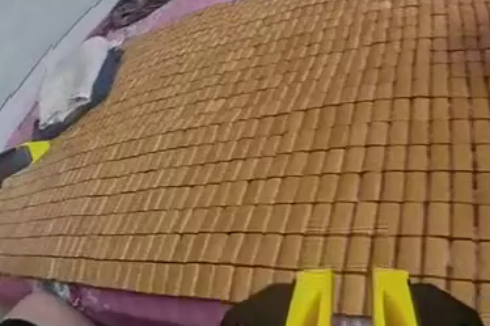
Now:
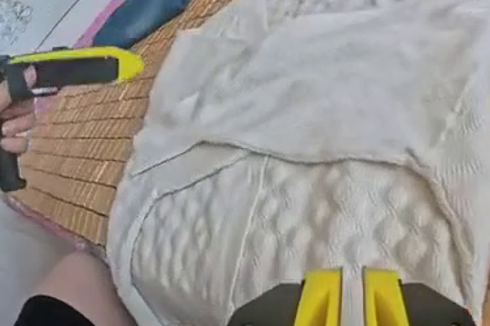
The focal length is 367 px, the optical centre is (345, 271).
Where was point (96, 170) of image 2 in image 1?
[47, 227]
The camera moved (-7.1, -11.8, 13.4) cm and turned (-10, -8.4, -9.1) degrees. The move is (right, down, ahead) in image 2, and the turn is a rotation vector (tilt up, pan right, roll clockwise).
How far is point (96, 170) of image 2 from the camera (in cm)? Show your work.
Match in image 1: (47, 227)
Lens distortion: too large to triangulate
Depth by eye: about 48.5 cm
